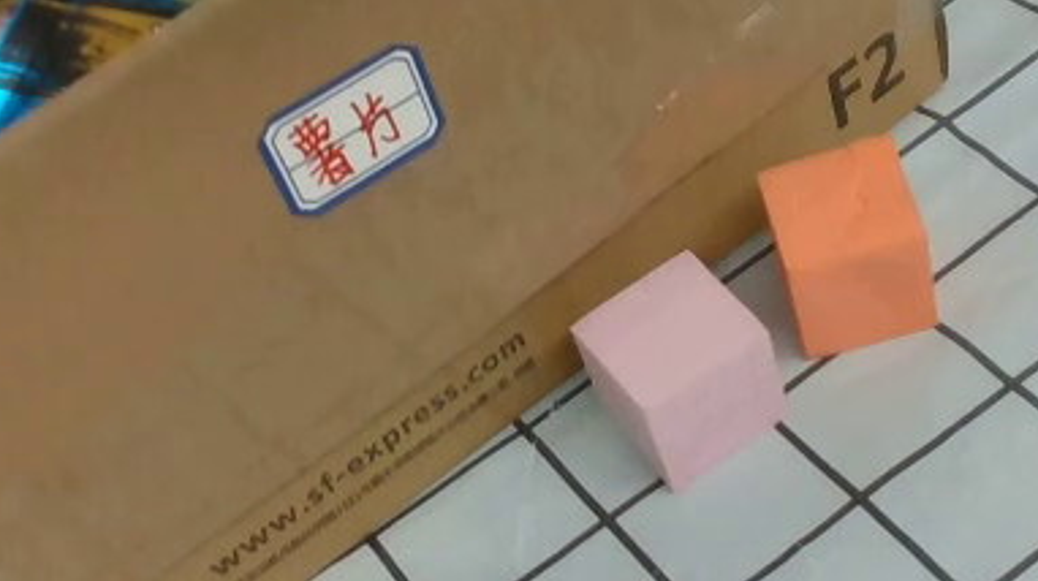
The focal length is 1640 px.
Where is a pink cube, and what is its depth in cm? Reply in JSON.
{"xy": [680, 362], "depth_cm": 38.3}
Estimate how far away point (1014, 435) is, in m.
0.391
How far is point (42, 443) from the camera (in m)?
0.331
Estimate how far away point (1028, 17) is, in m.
0.472
